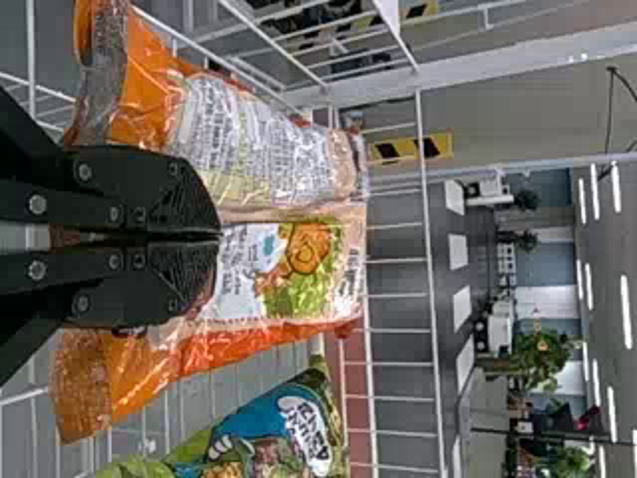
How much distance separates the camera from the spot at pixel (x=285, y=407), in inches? 9.7 in.
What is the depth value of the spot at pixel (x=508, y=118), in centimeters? 179.5 cm.
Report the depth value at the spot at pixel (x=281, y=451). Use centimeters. 22.4 cm.
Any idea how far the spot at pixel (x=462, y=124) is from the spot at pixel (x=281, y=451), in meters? 1.900 m.
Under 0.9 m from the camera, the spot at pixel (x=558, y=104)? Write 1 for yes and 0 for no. 0
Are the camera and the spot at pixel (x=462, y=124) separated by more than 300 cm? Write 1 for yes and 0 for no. 0
